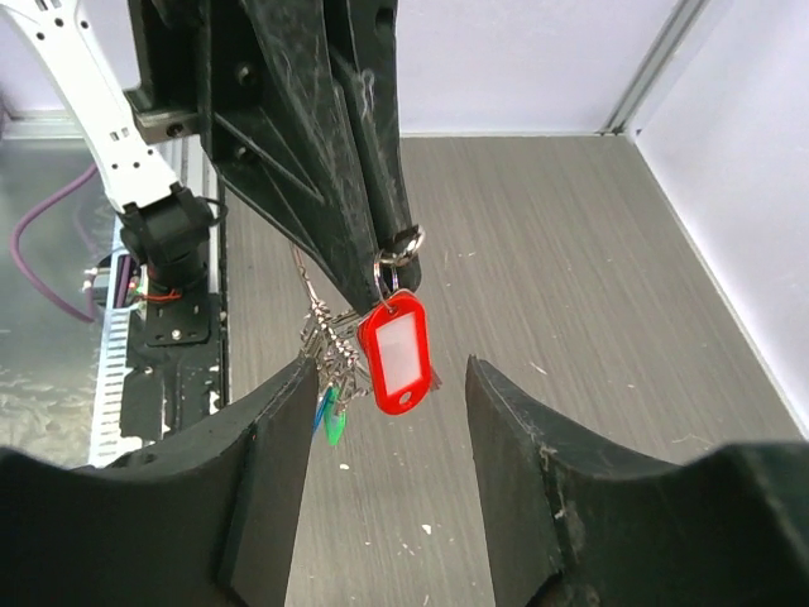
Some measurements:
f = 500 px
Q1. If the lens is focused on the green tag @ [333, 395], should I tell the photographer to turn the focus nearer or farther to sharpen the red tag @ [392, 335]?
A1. nearer

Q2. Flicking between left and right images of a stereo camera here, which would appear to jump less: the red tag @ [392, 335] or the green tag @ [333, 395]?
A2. the green tag

